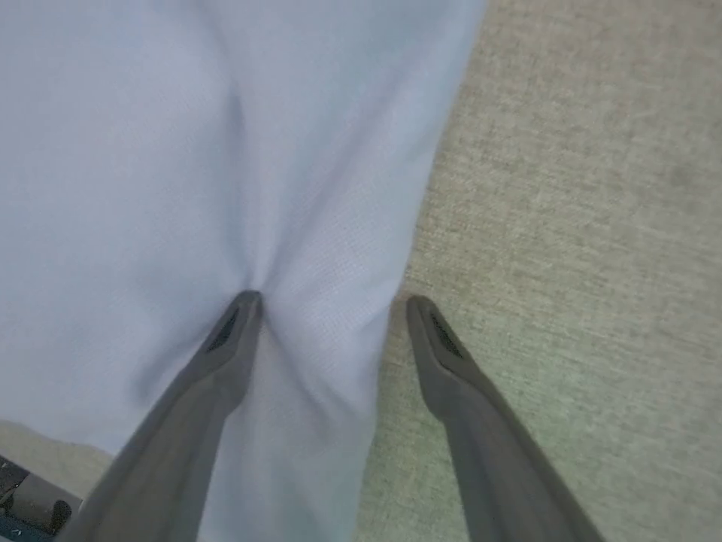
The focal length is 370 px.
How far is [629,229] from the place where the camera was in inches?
3.86

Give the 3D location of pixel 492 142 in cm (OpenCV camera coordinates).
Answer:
(3.4, -3.3, 10.0)

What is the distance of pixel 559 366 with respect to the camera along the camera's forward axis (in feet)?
0.33

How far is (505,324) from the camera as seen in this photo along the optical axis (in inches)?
4.01

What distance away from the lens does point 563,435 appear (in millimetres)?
101

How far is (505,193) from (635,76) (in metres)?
0.04

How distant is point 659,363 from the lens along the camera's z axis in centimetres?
9.7

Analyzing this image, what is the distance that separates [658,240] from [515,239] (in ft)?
0.11

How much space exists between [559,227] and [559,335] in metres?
0.03

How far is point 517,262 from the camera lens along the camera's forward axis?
3.98 inches

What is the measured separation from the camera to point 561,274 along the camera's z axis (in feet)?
0.33

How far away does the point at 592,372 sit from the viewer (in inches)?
3.93

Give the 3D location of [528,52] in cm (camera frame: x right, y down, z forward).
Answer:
(4.3, -5.6, 9.8)

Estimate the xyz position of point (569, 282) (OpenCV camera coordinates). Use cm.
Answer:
(5.3, 0.3, 10.0)

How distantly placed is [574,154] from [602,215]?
17mm

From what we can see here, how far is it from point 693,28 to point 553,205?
0.178 feet

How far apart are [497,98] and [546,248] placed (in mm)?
40

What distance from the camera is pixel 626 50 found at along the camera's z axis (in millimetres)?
97
